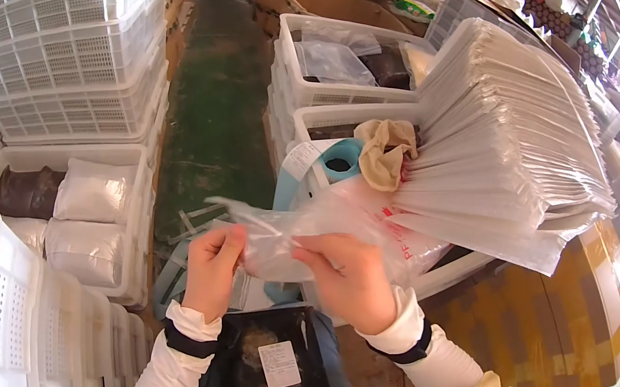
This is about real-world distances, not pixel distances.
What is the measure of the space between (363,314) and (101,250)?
1.977 ft

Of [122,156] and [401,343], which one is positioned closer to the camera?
[401,343]

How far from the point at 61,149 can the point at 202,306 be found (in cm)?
80.1

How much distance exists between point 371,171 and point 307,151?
0.383 ft

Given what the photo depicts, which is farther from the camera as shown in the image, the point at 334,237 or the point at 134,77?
the point at 134,77

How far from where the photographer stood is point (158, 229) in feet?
2.985

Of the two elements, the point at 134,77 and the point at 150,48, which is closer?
the point at 134,77

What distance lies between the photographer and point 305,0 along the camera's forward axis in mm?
1233

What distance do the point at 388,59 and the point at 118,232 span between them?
88.8 cm

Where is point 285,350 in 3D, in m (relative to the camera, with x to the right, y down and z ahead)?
(-0.037, 0.230, 0.374)

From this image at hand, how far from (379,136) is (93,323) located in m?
0.602

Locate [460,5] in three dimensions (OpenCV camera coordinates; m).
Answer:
(0.600, -0.742, 0.845)

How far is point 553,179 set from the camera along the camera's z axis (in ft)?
0.800

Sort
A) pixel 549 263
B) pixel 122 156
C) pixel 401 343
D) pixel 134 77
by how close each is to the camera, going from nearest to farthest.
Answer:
pixel 549 263
pixel 401 343
pixel 134 77
pixel 122 156

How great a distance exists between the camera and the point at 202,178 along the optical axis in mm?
1049

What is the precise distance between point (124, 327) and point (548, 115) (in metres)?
0.848

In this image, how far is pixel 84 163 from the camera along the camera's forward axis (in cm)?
61.3

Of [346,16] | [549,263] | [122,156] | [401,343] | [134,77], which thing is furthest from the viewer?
[346,16]

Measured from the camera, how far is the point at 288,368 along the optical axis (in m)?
0.362

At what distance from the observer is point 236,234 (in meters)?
0.276

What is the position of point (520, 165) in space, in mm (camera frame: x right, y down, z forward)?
(225, -27, 248)

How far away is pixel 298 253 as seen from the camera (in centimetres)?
27.2

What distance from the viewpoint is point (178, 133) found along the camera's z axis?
1162 millimetres
